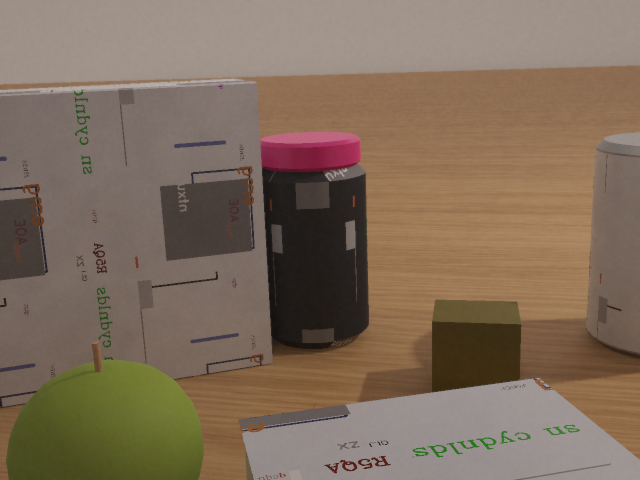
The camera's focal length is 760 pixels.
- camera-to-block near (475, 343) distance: 355mm.
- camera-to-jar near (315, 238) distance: 402mm.
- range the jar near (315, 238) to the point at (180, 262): 72mm.
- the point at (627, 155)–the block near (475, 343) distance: 121mm.
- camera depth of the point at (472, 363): 357mm.
